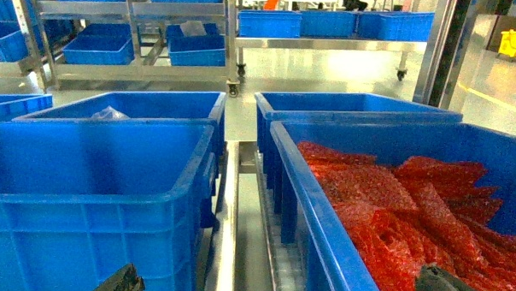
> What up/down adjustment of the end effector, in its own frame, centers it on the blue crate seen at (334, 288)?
7.0 cm down
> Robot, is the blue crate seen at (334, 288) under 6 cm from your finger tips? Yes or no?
no
